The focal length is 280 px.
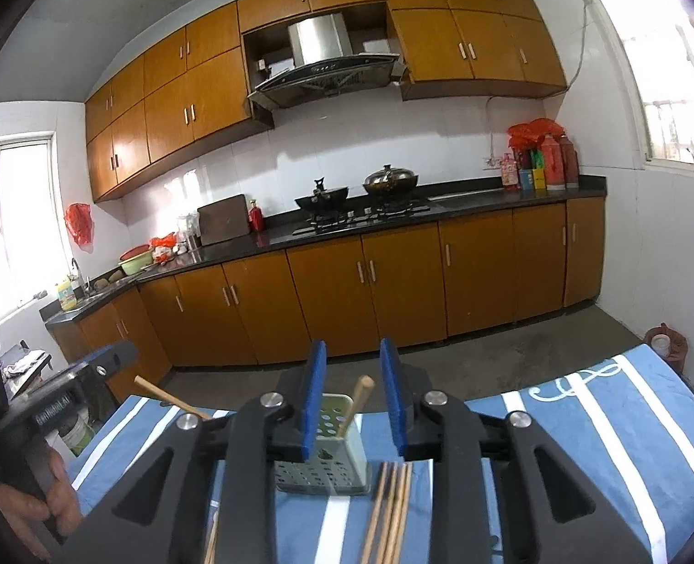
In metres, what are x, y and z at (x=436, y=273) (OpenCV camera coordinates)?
(0.447, -0.043, 1.364)

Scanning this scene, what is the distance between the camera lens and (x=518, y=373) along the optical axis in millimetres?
1149

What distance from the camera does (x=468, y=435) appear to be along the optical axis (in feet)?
0.206

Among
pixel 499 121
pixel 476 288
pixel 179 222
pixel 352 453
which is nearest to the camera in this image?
pixel 352 453

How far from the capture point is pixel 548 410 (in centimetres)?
31.9

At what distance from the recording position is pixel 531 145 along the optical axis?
1385 millimetres

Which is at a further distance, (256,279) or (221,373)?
(221,373)

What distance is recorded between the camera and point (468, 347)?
1.448 meters

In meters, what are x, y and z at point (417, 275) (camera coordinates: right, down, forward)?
(0.353, -0.032, 1.375)

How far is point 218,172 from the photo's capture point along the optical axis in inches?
70.65

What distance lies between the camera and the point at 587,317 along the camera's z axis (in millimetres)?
1301

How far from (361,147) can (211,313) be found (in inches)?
55.16

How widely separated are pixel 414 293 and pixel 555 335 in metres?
0.912

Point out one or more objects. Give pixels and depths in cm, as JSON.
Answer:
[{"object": "holder", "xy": [340, 467], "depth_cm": 25.9}]

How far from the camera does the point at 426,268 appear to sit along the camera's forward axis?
1359 mm

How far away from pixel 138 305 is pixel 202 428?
198.3cm

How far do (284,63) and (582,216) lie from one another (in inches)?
84.80

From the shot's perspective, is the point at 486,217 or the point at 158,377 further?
the point at 158,377
